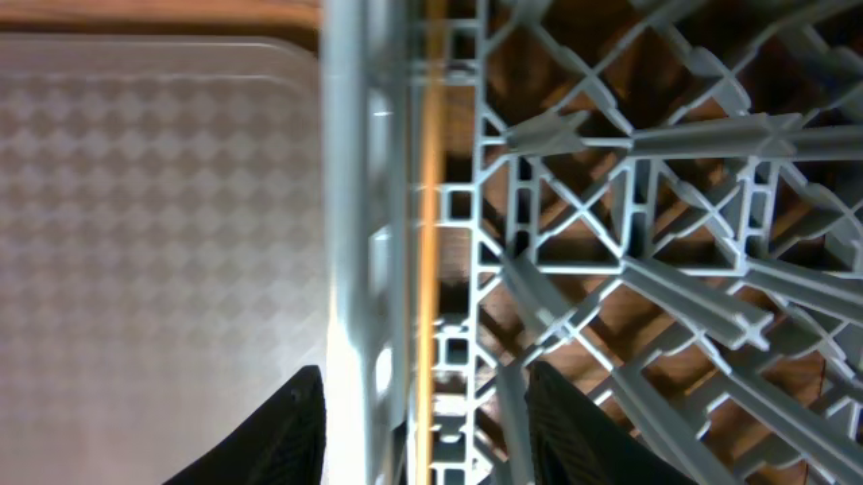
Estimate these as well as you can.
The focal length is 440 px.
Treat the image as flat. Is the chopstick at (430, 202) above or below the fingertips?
above
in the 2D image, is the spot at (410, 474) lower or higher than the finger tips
lower
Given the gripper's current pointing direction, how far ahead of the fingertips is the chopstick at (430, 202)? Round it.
11 centimeters
